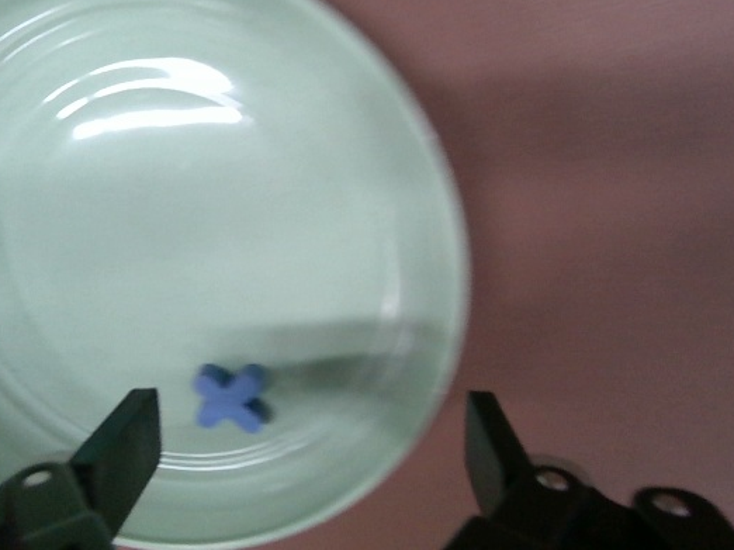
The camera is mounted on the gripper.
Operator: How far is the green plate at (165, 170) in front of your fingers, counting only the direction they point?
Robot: 2.4 cm.
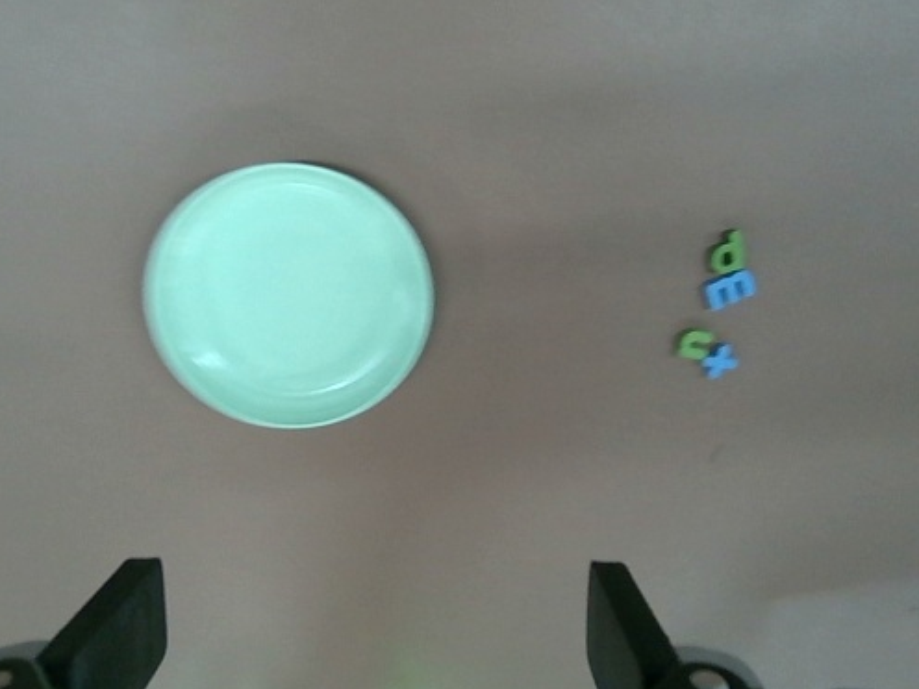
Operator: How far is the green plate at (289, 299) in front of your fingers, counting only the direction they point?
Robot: 38.0 cm.
